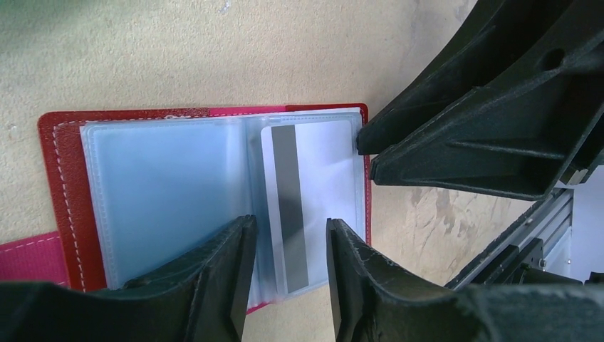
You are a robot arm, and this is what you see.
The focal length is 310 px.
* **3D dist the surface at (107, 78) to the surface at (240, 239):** 0.078m
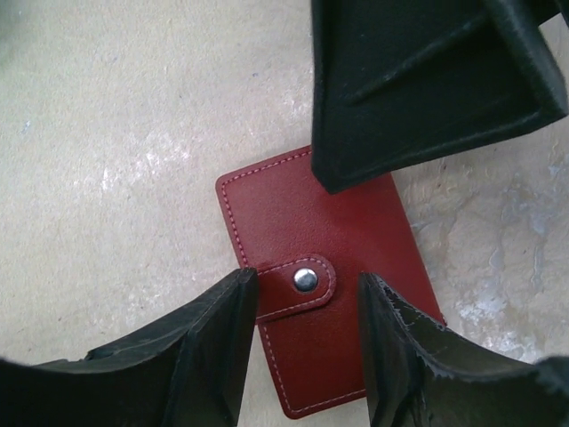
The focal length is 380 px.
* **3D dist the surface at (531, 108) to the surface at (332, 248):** 0.092m
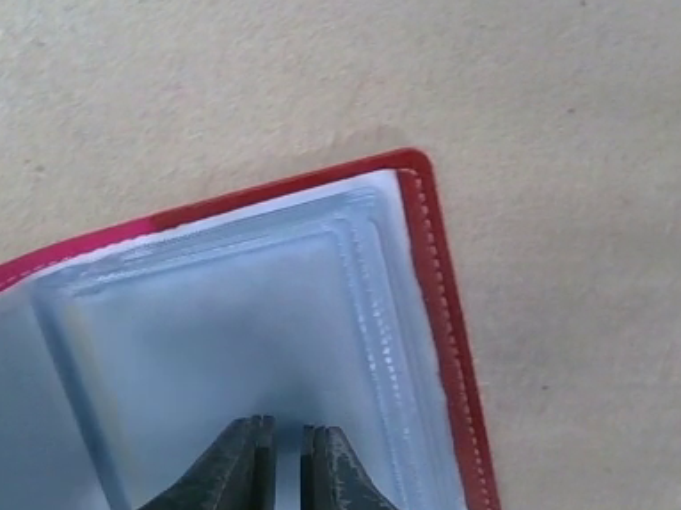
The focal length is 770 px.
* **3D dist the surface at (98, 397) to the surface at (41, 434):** 0.015m
